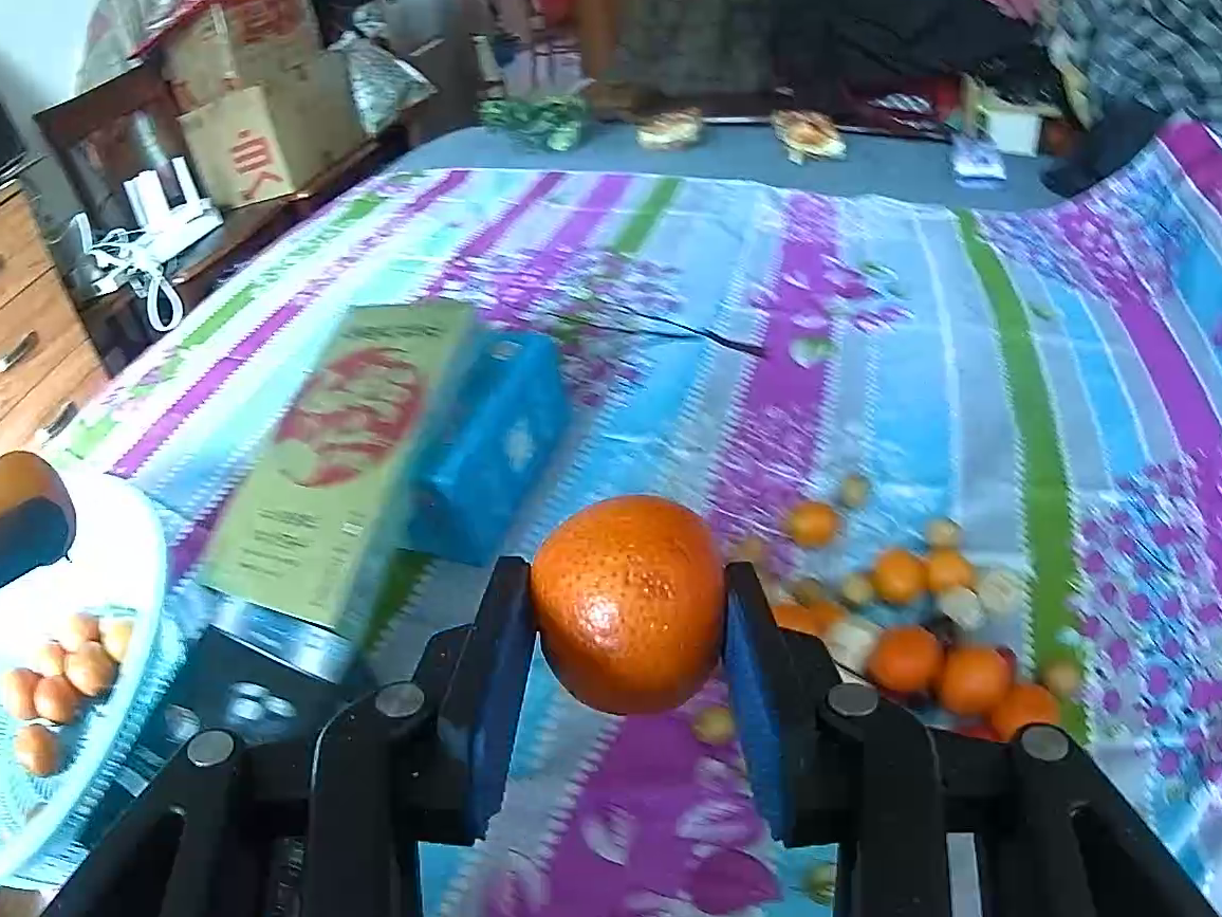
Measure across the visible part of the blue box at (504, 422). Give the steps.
True span ≈ 19.1 cm
Edge pixels: (434, 558), (549, 336)
Span in pixels = √((549 − 434)² + (558 − 336)²) = 250 px
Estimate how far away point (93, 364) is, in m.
1.050
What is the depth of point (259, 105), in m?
1.333
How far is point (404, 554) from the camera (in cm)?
44.4
